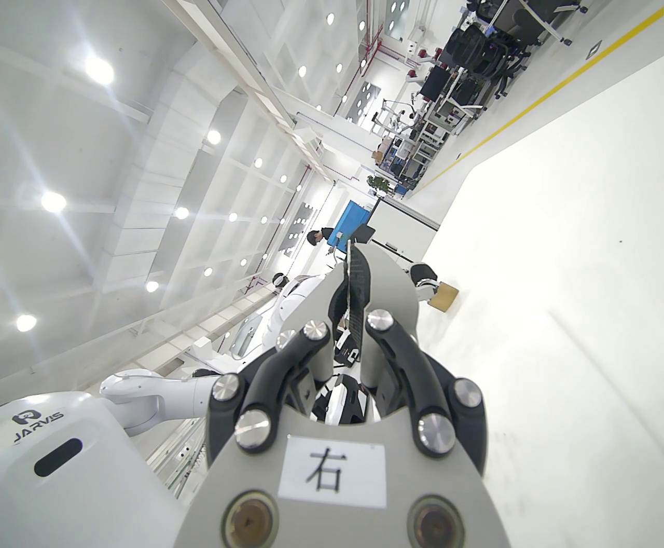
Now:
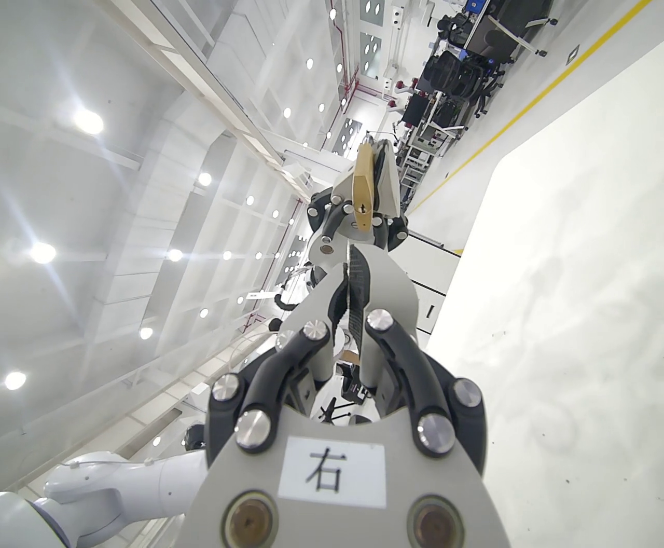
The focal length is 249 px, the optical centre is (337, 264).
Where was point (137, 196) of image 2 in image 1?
[147, 151]
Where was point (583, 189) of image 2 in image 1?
[503, 211]
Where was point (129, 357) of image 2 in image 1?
[135, 305]
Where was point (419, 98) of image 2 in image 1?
[440, 72]
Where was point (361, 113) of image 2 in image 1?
[380, 77]
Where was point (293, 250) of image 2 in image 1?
[299, 218]
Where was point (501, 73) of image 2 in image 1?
[527, 55]
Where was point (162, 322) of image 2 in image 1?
[167, 277]
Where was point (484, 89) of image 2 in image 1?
[508, 69]
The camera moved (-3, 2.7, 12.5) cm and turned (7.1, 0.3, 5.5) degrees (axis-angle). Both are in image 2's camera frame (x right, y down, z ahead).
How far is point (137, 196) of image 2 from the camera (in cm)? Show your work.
In image 1: (147, 151)
Lens distortion: too large to triangulate
Depth by eye ≈ 262.6 cm
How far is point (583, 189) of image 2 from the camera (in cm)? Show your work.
In image 1: (503, 211)
Lens distortion: too large to triangulate
Depth by eye ≈ 27.0 cm
